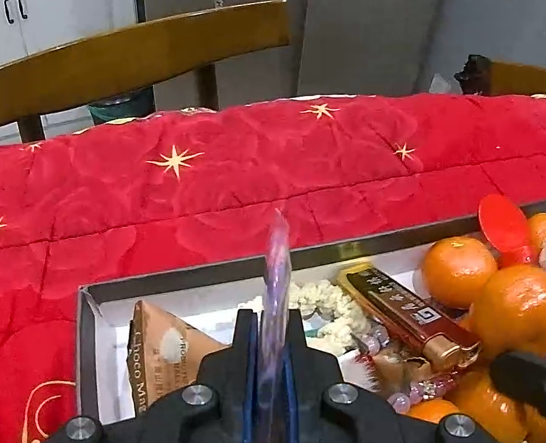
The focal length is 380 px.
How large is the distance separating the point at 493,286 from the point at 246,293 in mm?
104

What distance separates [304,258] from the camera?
167mm

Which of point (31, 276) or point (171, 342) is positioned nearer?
point (171, 342)

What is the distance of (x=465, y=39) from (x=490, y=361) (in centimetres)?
121.4

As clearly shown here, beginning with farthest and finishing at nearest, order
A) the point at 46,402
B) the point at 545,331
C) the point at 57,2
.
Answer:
the point at 57,2 > the point at 46,402 > the point at 545,331

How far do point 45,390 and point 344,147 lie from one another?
24.7cm

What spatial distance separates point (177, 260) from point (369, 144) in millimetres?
167

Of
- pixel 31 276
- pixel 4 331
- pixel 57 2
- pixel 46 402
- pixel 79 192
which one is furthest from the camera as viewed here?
pixel 57 2

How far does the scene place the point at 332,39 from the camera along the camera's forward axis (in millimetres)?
1024

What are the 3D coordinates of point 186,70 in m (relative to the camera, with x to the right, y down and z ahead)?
(-0.122, -0.213, 0.499)

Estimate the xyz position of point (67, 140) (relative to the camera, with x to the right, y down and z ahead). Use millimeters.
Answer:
(-161, -64, 262)

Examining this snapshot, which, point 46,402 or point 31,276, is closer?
point 46,402

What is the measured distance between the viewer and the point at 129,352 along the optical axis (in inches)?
4.75

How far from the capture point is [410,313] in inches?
5.40

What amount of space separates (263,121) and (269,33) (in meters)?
0.279

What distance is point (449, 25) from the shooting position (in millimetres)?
1041

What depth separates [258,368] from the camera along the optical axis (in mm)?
93

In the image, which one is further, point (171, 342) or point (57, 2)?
point (57, 2)

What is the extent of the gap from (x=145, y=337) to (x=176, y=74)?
458 mm

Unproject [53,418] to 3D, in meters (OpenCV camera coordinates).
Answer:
(-0.099, 0.089, 0.134)

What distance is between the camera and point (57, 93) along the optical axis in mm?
417

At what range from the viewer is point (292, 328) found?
0.107 metres

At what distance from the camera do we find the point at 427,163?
27.2cm
